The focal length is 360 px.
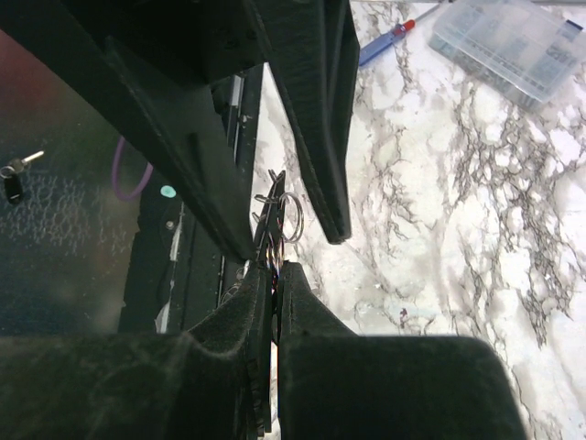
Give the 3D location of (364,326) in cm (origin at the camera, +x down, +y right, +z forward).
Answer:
(13.1, 8.7, 45.3)

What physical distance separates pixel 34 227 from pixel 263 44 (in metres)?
0.55

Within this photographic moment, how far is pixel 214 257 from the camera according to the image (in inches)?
19.14

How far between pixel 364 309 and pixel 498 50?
43.6cm

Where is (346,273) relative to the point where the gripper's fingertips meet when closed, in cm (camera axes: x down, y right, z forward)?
(4.7, 7.2, 32.4)

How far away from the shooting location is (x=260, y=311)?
0.298ft

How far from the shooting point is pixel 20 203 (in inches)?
20.16

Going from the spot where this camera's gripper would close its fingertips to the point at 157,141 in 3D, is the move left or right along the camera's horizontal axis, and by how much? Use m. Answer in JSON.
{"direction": "left", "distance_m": 0.034}

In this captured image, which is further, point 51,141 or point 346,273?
point 51,141

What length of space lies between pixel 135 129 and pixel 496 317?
485 millimetres

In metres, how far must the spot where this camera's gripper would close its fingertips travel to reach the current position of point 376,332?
0.34

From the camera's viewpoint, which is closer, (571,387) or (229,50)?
(229,50)

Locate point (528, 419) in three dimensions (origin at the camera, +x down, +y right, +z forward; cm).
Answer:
(23.1, 27.4, 41.7)

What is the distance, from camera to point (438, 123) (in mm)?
535

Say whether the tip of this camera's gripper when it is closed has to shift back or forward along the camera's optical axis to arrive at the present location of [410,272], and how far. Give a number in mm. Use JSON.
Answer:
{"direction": "forward", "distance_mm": 322}

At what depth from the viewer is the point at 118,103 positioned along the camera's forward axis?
0.10m

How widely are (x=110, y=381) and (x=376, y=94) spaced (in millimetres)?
580

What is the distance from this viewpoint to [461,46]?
0.54m

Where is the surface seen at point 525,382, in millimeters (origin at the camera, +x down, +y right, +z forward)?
(193, 277, 429)

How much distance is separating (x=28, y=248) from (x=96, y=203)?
10.8 cm

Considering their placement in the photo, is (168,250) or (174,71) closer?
(174,71)

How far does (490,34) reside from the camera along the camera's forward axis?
543 mm

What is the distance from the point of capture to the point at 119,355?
0.105 feet

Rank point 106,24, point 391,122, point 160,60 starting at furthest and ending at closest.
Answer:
1. point 391,122
2. point 160,60
3. point 106,24

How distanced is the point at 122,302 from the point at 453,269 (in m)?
0.44

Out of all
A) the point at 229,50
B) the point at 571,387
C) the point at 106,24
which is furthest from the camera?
the point at 571,387

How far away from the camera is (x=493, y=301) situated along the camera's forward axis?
0.46 m
